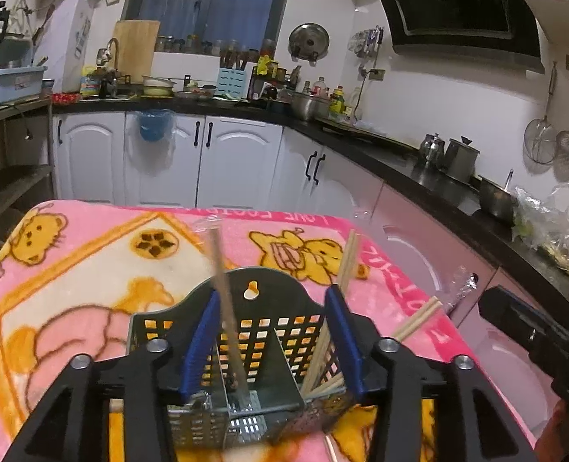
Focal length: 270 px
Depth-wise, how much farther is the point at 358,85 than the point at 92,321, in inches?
51.9
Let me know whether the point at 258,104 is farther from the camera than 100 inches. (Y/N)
N
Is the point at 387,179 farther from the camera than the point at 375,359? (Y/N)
Y
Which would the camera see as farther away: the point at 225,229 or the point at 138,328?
point at 225,229
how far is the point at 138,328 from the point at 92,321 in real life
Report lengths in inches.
6.5
